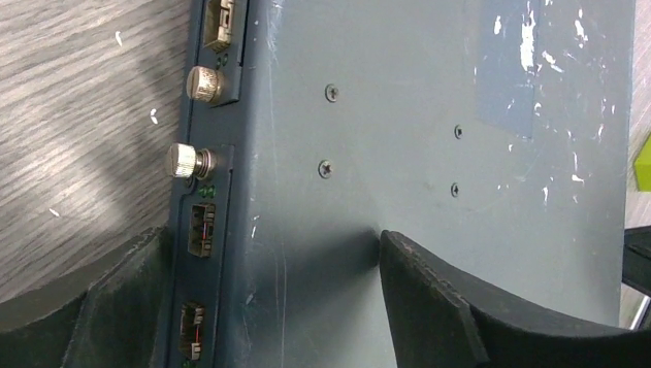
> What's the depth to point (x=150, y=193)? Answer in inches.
approx. 5.7 in
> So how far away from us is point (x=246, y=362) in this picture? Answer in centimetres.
approx. 11.6 cm
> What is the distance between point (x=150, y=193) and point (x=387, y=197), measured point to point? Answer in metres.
approx. 0.080 m
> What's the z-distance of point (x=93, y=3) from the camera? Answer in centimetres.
approx. 13.1 cm
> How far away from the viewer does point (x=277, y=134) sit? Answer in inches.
approx. 4.8 in
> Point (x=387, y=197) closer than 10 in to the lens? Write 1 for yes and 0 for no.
1
